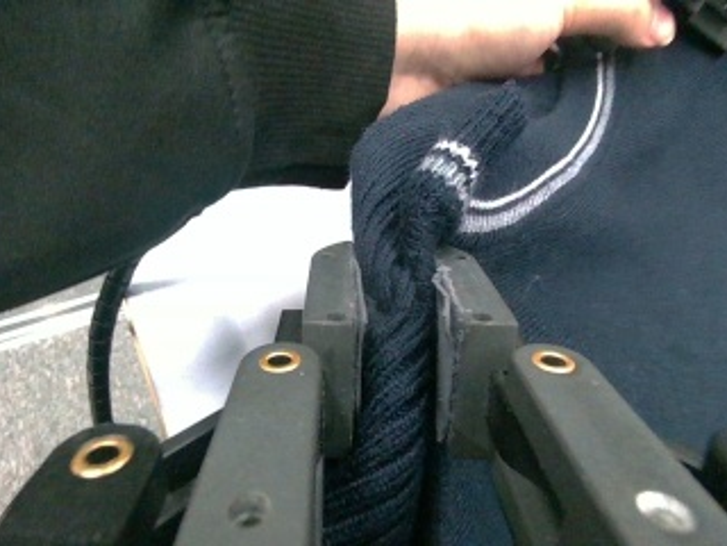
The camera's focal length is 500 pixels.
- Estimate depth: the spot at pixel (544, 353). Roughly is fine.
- 3 inches
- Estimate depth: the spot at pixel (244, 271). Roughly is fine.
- 10 inches
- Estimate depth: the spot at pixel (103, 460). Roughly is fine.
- 2 inches
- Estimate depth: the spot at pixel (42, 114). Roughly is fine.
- 4 inches
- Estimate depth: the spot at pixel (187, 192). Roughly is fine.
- 5 inches
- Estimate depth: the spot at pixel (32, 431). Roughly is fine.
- 36 inches
